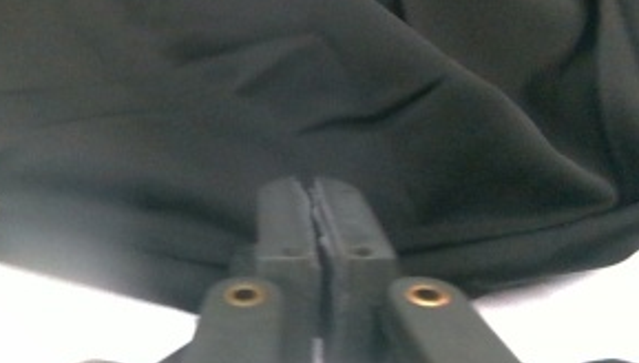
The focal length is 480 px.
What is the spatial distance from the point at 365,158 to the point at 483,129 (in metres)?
0.03

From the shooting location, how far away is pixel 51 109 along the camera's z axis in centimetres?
13.9

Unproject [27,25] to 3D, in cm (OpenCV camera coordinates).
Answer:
(-9.9, -5.3, 15.3)

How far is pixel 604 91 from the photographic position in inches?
5.48

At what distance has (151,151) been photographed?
0.14 meters

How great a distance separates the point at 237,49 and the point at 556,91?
95mm

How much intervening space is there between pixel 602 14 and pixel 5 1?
0.19m

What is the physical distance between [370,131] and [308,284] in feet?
0.23

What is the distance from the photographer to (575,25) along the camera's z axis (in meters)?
0.15

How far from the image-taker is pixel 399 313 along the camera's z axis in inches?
2.73

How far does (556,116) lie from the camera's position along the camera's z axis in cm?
14.8

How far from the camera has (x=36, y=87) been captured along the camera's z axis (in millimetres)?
143

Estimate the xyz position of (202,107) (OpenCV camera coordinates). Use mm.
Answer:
(-36, -23, 146)

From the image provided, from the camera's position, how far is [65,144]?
129mm

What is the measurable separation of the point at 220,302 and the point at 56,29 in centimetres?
13.4

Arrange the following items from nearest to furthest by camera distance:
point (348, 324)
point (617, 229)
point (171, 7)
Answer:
point (348, 324), point (617, 229), point (171, 7)

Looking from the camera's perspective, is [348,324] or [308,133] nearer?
[348,324]

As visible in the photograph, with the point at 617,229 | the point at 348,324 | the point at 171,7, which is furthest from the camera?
the point at 171,7

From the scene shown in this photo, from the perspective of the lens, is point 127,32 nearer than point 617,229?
No

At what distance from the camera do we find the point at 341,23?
14.9 cm

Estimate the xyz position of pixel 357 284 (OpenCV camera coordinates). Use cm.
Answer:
(0.6, 1.6, 7.8)

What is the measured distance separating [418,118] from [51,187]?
0.332 ft

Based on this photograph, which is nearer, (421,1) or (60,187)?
(60,187)
